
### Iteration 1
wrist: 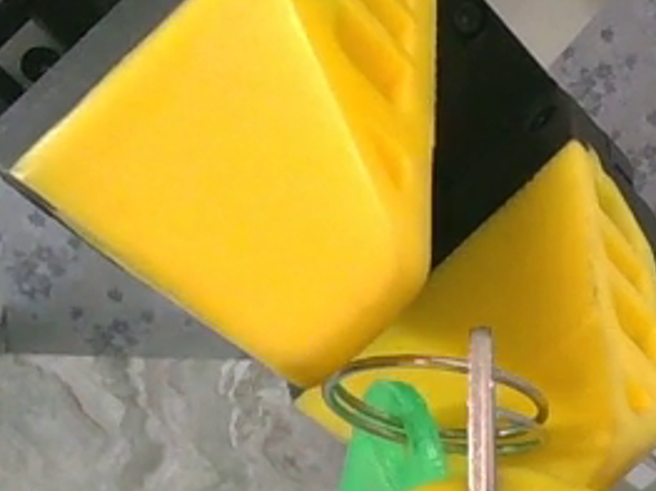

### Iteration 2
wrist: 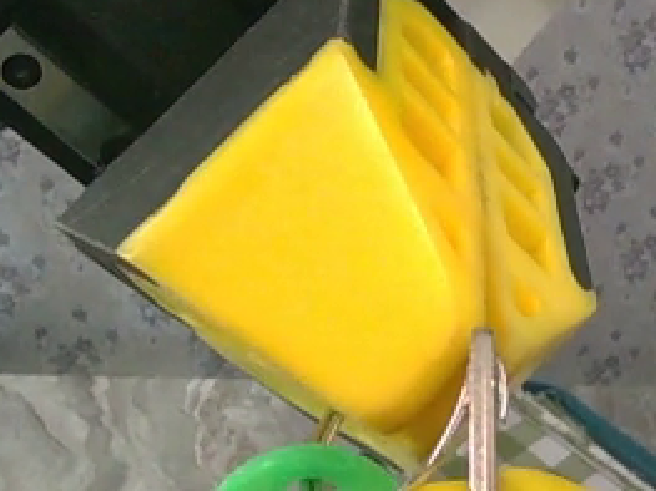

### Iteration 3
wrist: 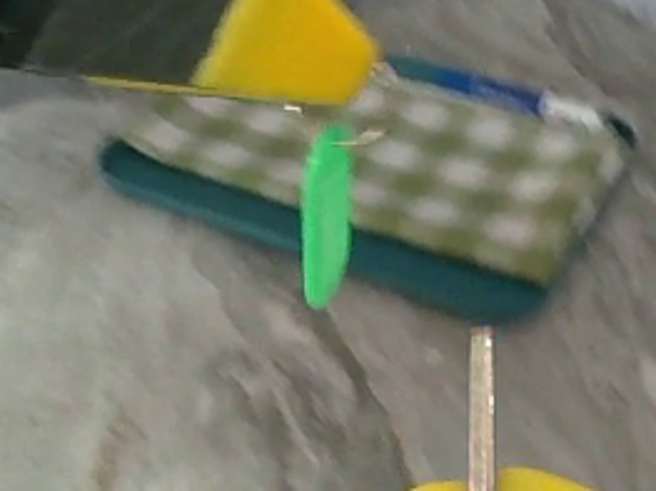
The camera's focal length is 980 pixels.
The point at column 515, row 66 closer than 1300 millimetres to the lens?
yes

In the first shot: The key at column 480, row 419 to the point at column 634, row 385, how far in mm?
40 millimetres

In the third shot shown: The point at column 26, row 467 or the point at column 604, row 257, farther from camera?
the point at column 604, row 257

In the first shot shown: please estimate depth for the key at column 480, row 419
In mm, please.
79 millimetres

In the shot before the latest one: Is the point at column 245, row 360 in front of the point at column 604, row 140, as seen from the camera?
yes

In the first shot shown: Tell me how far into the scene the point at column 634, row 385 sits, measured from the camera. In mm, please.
111 millimetres

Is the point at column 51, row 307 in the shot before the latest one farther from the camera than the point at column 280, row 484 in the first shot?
yes

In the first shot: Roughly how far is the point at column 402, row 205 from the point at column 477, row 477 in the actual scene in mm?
24 millimetres

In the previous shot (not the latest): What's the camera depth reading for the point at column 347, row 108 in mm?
103 millimetres

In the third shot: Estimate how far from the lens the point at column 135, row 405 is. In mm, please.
499 millimetres

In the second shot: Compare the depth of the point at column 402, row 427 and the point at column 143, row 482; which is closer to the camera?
the point at column 402, row 427

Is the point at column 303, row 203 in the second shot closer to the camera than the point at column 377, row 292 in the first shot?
no

